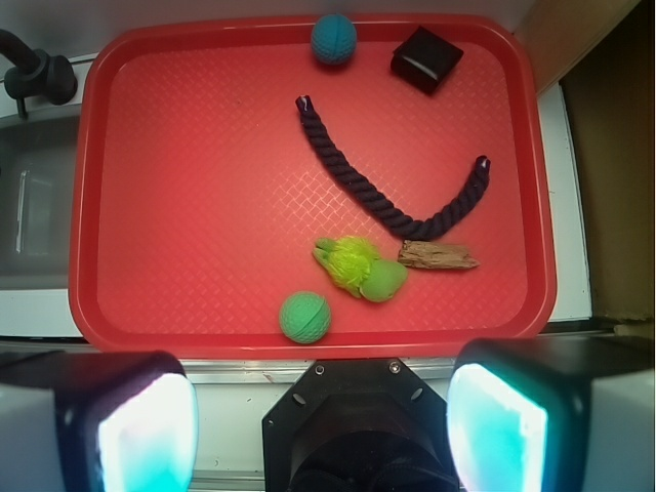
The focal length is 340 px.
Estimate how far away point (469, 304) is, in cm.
29.4
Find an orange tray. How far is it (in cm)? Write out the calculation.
Location: (183, 205)
Opposite edges: (75, 190), (546, 183)
Span in the image = √((546 - 75)² + (190 - 183)²) = 471 px
Real span ≈ 42.3 cm
Distance = focal length · real span / span in the image = 340 · 42.3 / 471 = 30.5 cm
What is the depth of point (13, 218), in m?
0.32
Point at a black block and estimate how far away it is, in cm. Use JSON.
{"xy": [424, 58], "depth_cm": 29.7}
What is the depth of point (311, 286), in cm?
29.7
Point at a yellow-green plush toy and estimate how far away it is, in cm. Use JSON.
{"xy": [359, 267], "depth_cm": 26.8}
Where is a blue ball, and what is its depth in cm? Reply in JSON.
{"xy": [335, 39], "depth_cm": 29.6}
